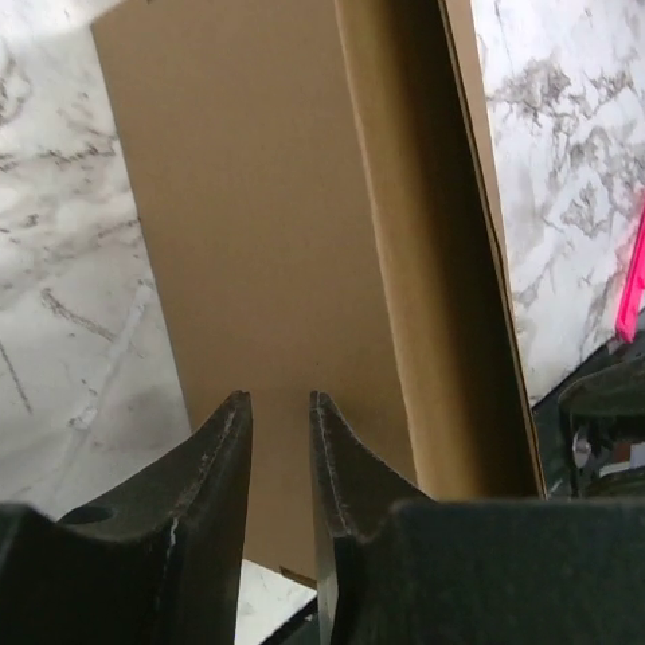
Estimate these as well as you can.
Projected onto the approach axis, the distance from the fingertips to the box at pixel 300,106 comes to 0.041 m.
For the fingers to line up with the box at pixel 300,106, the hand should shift 0.006 m to the right.
